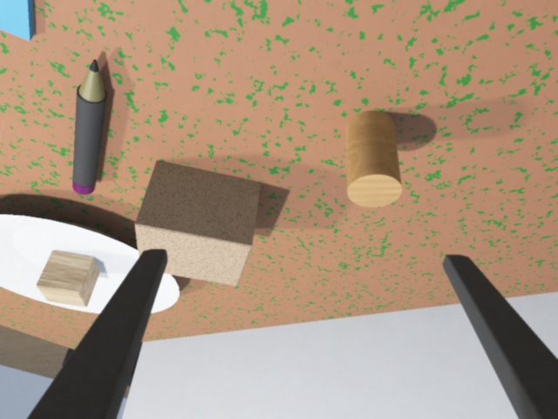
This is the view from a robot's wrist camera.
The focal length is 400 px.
From the camera, how far is the box near column 199, row 222?
roughly 25.4 centimetres
how far away is the plate near column 43, row 238 from the camera in this shot
roughly 37.2 centimetres
What's the depth to the cylinder near column 372, row 160?
roughly 20.2 centimetres
The block near column 68, row 278 and pixel column 382, row 9: which one is nearer to the camera?
pixel column 382, row 9
